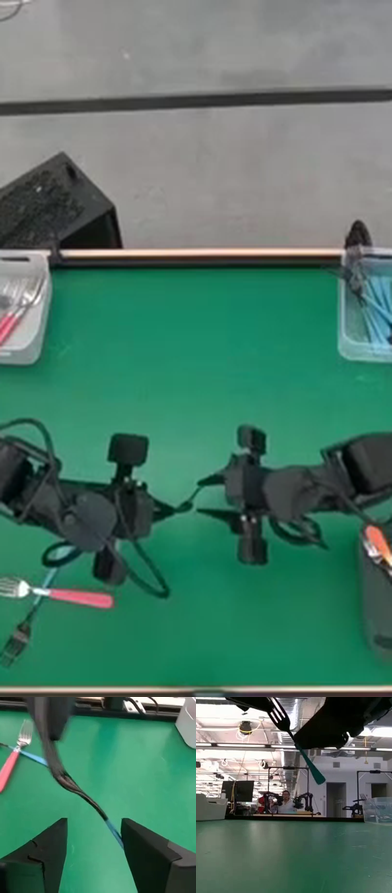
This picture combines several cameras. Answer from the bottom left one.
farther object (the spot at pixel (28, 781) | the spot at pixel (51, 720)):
The spot at pixel (28, 781).
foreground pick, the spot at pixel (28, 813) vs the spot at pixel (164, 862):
The spot at pixel (164, 862).
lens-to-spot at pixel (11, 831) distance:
23.6cm.
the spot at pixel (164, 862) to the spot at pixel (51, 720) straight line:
8.8cm.
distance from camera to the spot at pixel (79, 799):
29.4cm.
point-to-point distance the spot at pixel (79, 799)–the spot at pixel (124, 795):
8.0cm.
